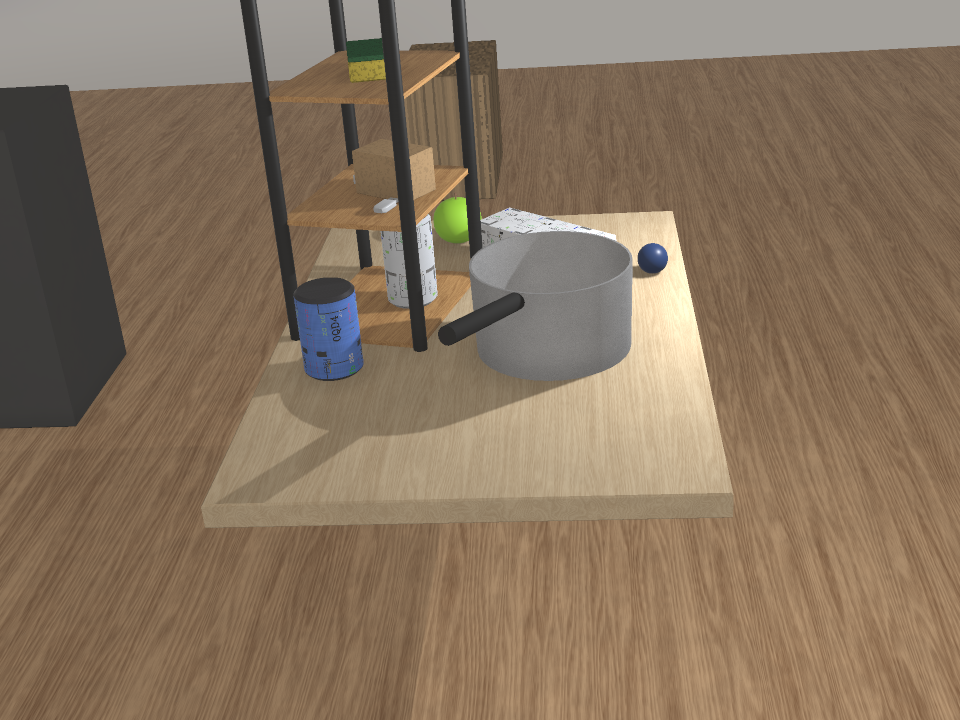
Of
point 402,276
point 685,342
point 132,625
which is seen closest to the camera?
point 685,342

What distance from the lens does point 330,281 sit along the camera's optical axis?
1528 mm

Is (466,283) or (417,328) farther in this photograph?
(466,283)

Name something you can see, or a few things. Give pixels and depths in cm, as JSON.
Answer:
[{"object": "sponge", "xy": [365, 60], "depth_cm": 151.9}, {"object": "pot", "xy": [549, 320], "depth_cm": 145.5}]

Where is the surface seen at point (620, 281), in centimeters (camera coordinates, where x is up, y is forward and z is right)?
(9.3, 147.4, 16.6)

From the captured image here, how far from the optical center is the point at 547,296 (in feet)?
4.725

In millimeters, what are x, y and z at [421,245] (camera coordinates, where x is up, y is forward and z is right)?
(151, 1651, -77)

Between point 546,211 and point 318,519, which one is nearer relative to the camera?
point 318,519

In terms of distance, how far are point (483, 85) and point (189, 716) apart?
8.732 ft

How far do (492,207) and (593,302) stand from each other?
2956 mm

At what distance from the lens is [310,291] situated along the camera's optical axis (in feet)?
4.935

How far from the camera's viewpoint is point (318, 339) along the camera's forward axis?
1.502 meters

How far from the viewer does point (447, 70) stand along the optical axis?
14.239 feet

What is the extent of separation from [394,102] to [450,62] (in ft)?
0.649

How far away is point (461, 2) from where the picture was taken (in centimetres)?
160.9

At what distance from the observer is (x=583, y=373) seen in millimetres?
1494

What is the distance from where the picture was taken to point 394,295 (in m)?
1.685

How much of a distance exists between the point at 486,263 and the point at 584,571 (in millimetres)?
1051
